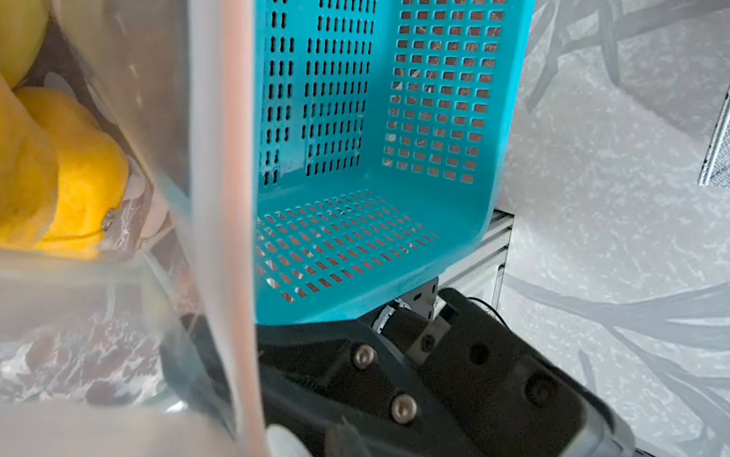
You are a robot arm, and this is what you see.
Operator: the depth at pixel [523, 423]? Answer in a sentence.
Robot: The camera sees pixel [523, 423] at a depth of 12.7 centimeters.
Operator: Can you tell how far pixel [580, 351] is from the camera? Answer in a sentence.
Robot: The camera sees pixel [580, 351] at a depth of 76.0 centimeters.
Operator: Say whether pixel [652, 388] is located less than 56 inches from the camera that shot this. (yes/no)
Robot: Yes.
